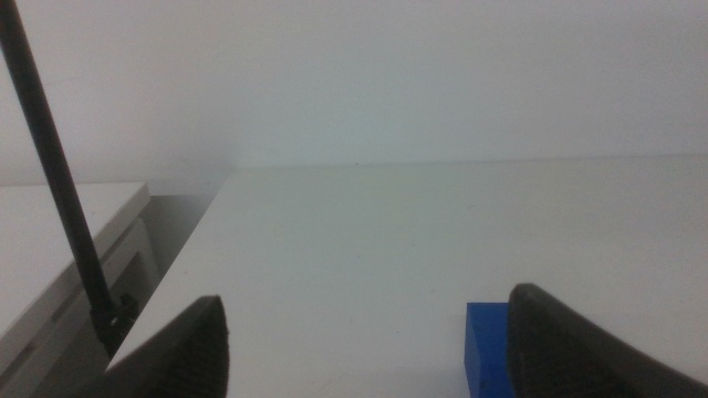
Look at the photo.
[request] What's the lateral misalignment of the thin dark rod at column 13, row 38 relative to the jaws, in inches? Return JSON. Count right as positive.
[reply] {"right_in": -9.9}
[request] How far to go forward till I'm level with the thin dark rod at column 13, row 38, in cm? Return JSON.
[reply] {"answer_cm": 28.9}
